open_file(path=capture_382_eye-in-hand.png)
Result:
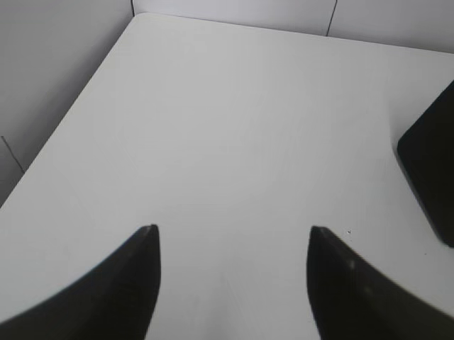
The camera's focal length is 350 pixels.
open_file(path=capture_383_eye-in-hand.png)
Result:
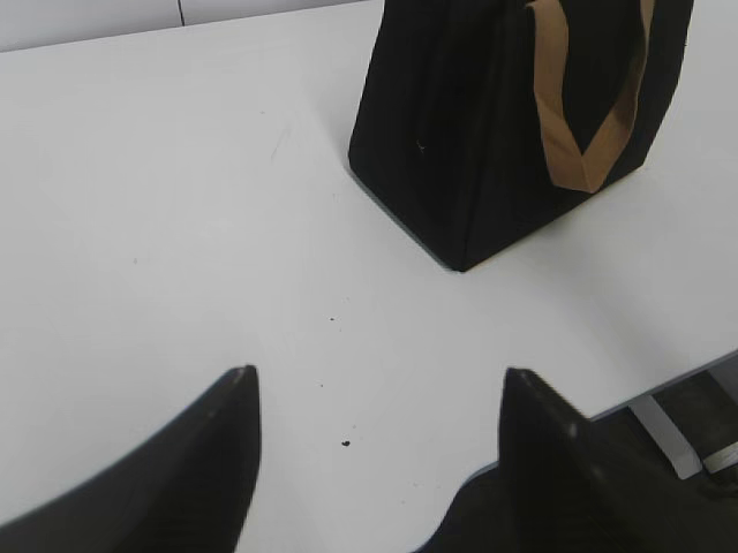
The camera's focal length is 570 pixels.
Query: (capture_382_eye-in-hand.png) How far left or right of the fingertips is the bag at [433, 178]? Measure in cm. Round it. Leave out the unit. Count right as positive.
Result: +24
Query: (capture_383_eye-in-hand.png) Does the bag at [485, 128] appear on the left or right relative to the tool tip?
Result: right
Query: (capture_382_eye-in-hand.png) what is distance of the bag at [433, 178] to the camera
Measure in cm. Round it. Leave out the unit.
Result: 41
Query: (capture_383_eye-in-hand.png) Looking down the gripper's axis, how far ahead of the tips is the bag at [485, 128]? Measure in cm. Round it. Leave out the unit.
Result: 27
